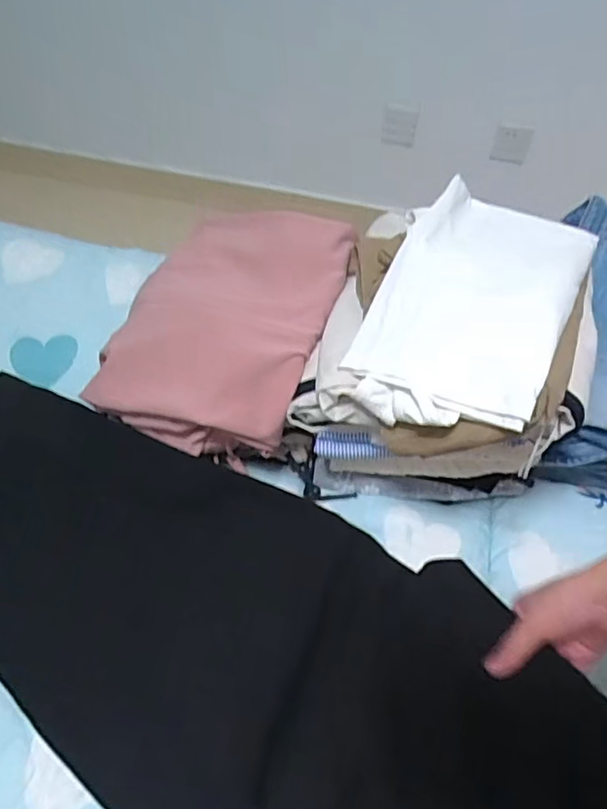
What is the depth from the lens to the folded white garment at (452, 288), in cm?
57.8
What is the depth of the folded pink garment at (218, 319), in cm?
70.7
